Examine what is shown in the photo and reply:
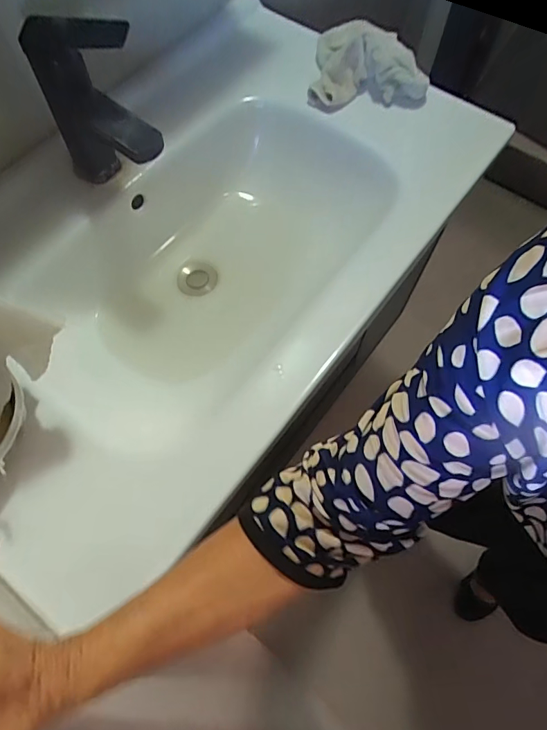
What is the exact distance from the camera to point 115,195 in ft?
1.942

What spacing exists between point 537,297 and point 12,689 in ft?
1.016

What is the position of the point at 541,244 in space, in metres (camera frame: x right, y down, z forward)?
(0.124, -0.055, 0.208)

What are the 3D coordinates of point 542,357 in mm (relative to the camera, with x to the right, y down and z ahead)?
(114, -3, 192)

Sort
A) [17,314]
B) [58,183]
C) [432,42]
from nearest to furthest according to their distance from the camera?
[17,314]
[58,183]
[432,42]

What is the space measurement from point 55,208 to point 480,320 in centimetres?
58.9

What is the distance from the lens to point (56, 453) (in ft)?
1.447

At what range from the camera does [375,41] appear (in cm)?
62.6

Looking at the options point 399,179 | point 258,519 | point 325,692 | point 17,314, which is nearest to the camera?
point 258,519

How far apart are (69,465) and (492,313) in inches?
15.72

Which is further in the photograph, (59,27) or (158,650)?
(59,27)

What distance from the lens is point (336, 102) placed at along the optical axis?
25.38 inches

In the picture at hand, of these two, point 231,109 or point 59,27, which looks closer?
point 59,27

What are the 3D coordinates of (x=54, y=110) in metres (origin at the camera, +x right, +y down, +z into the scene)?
(-0.250, -0.291, 0.515)

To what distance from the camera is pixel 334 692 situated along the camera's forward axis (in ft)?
3.533

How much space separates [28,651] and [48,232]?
546 mm

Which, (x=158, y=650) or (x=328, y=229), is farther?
(x=328, y=229)

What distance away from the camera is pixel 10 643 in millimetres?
237

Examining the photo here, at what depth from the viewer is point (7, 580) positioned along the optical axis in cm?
39.9

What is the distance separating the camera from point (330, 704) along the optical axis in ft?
3.500

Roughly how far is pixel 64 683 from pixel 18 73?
0.656 metres

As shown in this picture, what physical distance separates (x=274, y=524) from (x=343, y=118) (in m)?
0.583

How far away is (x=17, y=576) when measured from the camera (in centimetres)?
40.1
